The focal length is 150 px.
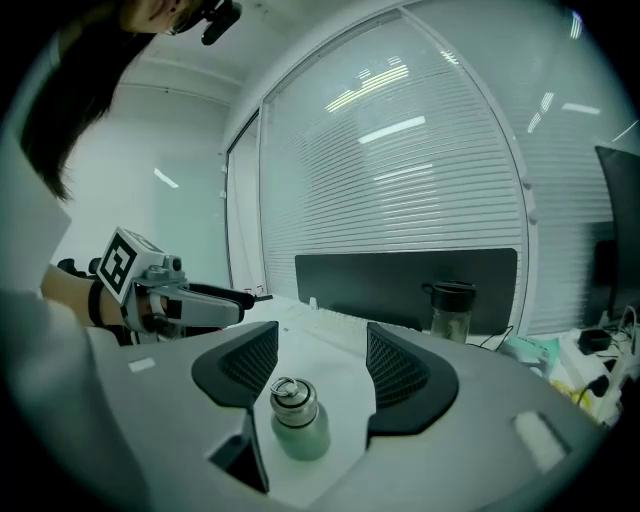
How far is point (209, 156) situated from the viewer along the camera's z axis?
1369 millimetres

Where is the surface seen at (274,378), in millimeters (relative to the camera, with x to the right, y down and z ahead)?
(-104, 286, 265)

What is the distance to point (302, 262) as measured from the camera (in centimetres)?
66.7

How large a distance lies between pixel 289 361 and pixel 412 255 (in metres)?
0.430

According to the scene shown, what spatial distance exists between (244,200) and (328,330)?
1.503m

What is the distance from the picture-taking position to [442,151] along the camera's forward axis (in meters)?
0.320

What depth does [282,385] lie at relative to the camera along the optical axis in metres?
0.131

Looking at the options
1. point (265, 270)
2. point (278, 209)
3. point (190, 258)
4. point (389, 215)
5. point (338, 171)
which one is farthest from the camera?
point (190, 258)

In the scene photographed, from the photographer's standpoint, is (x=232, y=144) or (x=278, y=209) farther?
(x=232, y=144)

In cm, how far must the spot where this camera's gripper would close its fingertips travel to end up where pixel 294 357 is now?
33.2

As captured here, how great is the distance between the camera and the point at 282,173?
792 millimetres

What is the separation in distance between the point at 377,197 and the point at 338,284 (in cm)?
33.7

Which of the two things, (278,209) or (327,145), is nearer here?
(327,145)

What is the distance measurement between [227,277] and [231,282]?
7.3 centimetres

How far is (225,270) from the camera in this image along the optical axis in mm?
1527

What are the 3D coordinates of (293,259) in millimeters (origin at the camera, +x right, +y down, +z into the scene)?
(-144, 50, 763)

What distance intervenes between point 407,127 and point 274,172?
741 mm

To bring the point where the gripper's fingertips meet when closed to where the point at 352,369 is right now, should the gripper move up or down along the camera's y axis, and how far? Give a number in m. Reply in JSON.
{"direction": "down", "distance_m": 0.218}

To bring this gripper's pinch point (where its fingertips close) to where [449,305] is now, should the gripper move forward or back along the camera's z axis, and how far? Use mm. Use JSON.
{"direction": "forward", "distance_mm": 103}

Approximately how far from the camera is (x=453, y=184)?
31.7cm

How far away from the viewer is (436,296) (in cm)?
23.6

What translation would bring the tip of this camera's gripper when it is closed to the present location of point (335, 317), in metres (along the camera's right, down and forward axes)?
(0.057, 0.187, 0.397)

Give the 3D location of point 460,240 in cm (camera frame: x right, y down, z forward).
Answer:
(37.5, -2.5, 32.1)

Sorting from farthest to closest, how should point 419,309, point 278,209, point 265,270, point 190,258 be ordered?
point 190,258, point 265,270, point 278,209, point 419,309

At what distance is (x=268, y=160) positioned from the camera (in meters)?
0.885

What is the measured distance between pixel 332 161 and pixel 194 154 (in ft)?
5.857

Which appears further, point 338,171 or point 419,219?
point 338,171
